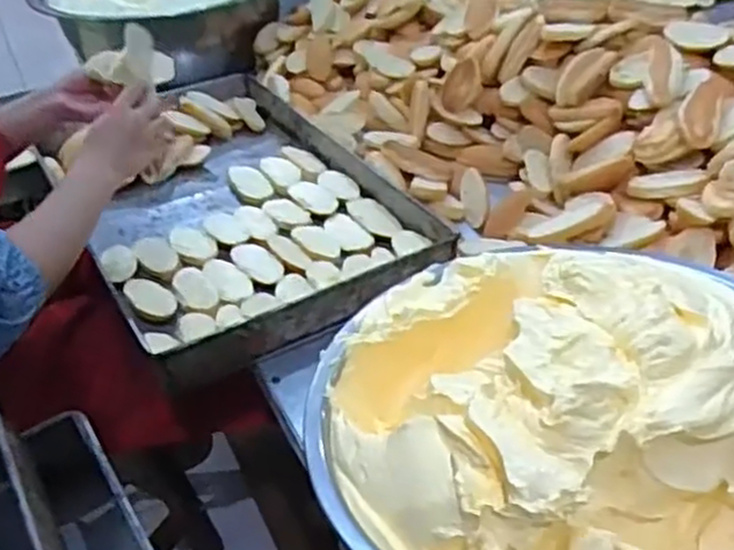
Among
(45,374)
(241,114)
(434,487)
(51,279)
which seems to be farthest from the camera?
(241,114)

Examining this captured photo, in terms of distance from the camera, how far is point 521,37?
3.517 feet

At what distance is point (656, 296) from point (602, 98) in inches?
21.99

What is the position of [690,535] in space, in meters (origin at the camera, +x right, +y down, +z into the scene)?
(0.204, 0.164, 0.486)

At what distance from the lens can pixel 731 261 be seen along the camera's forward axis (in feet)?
2.50

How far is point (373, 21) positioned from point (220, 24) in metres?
0.28

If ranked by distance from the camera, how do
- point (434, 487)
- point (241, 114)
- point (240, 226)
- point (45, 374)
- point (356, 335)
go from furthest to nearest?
point (241, 114)
point (240, 226)
point (45, 374)
point (356, 335)
point (434, 487)

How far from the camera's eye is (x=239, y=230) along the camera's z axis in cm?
99.6

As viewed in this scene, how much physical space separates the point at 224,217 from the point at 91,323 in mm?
238

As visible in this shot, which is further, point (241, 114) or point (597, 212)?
point (241, 114)

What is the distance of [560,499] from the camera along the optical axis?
0.43 m

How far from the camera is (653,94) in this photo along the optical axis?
37.87 inches

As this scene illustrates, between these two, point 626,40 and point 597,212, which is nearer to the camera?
point 597,212

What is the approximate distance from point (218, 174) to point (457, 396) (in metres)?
0.71

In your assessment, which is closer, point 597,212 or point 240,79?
point 597,212

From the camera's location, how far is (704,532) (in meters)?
0.48

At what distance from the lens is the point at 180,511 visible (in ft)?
4.11

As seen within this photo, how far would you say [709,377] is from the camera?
46.8 centimetres

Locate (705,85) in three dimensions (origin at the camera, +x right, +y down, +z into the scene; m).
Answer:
(0.382, -0.213, 0.908)

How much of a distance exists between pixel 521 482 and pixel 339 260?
51.0 centimetres

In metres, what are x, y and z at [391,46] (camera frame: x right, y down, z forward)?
(0.038, -0.354, 1.262)

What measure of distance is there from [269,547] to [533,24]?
91.3 cm

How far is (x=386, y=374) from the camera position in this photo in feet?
2.13
